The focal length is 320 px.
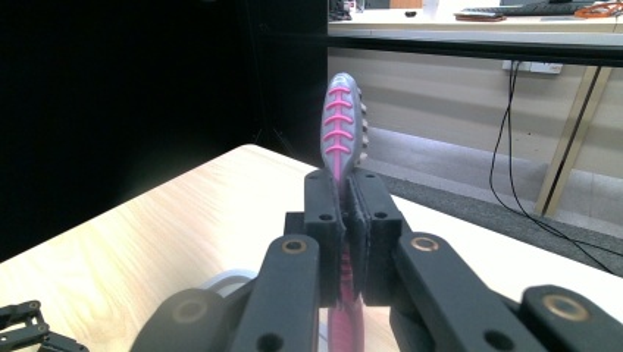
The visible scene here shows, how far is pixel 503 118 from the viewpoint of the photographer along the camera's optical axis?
4.073ft

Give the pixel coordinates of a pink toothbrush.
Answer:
[341,128]

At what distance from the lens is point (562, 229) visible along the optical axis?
125.3 cm

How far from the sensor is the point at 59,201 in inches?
40.39

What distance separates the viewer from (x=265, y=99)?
5.091 ft

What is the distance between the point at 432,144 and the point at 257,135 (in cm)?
91.8

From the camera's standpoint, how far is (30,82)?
0.891 m

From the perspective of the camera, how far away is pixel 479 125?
132.0 centimetres

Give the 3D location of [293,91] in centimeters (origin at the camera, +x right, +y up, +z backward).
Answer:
(-8.1, 37.9, -144.3)

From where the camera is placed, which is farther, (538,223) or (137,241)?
(538,223)

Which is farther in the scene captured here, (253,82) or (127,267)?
(253,82)

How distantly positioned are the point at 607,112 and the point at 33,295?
1.509 metres

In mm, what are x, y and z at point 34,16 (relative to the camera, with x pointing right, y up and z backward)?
(-754, 433, -867)

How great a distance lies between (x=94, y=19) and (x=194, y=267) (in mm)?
989

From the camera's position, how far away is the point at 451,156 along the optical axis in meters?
1.602

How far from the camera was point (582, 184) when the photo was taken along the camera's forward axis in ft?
4.636

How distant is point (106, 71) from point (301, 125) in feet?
2.625

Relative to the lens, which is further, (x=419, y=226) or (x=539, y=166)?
(x=539, y=166)
